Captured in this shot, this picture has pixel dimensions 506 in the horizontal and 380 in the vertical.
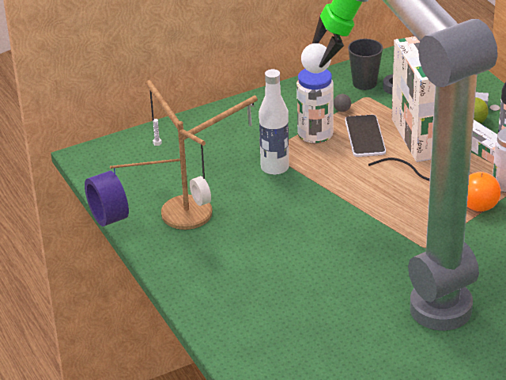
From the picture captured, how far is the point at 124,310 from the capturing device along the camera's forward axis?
3.663 metres

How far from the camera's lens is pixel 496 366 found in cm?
255.6

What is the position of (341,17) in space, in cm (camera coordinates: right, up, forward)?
(16.6, 32.1, 269.7)

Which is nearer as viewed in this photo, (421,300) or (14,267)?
(421,300)

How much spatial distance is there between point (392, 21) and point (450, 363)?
1.235m

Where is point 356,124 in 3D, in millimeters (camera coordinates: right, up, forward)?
(225, 142, 3151)

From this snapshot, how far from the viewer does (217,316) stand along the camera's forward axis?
8.809 feet

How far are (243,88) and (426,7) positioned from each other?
1.094 m

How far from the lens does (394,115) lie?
314.7cm

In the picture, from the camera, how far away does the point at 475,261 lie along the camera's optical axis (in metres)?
2.596

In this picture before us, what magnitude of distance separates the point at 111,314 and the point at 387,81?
3.102ft

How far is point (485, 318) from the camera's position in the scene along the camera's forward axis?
2657mm

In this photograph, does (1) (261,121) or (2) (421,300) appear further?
(1) (261,121)

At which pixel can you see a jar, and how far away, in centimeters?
[315, 106], 304.9 centimeters

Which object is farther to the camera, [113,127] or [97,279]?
[97,279]

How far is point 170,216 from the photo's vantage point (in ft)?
9.534

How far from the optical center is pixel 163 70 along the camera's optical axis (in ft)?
10.883

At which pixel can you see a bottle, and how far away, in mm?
[273, 127], 2958 mm

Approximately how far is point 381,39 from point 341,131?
20.34 inches
